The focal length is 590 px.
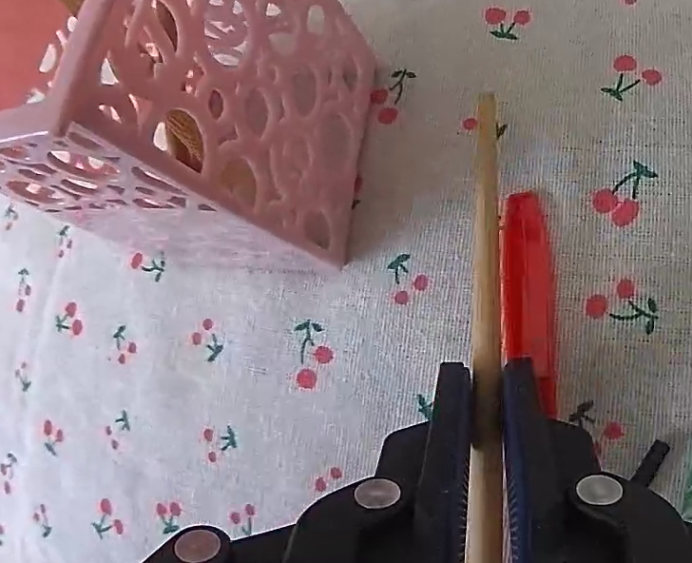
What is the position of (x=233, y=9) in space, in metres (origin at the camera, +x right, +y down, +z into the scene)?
(-0.024, -0.052, 0.105)

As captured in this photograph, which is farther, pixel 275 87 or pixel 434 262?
pixel 434 262

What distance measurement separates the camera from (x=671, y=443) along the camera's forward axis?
113mm

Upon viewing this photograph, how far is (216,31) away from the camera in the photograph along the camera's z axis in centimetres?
10.1

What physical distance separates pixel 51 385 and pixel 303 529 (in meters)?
0.169

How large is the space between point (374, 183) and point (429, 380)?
0.185 ft

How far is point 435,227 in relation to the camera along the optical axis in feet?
0.493

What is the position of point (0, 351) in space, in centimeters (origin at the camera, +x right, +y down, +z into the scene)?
(-15.7, 3.3, 22.8)

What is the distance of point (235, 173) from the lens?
0.375 feet

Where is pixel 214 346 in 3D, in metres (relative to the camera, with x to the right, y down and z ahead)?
(-0.040, 0.020, 0.174)

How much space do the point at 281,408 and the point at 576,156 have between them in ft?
0.338

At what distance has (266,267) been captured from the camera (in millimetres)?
170

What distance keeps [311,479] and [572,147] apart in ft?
0.363

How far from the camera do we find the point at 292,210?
135 millimetres

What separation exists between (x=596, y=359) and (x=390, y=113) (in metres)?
0.090

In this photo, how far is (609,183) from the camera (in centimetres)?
13.2

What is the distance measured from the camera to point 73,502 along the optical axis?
0.622 feet

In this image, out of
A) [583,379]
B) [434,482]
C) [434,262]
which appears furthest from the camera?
[434,262]

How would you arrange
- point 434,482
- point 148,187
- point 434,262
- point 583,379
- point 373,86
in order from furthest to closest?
point 373,86 → point 434,262 → point 583,379 → point 148,187 → point 434,482

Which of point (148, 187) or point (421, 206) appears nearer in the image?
point (148, 187)

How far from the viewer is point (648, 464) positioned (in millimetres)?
113

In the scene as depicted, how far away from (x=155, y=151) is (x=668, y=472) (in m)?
0.122

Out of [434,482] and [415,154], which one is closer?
[434,482]
